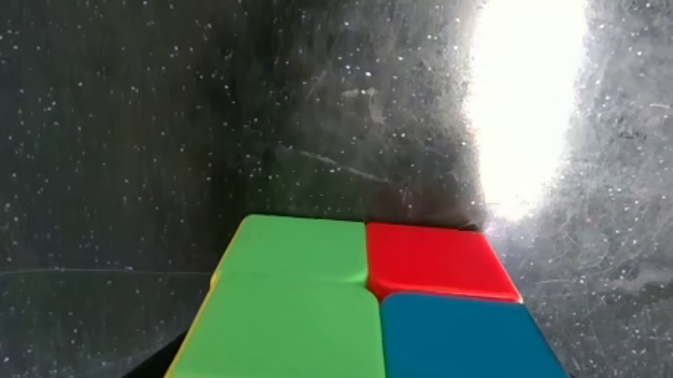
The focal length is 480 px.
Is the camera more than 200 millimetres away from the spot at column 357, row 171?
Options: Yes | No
No
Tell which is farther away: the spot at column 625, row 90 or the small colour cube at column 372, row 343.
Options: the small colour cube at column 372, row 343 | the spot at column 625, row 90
the spot at column 625, row 90
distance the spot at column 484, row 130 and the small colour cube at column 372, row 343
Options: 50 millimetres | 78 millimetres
50 millimetres
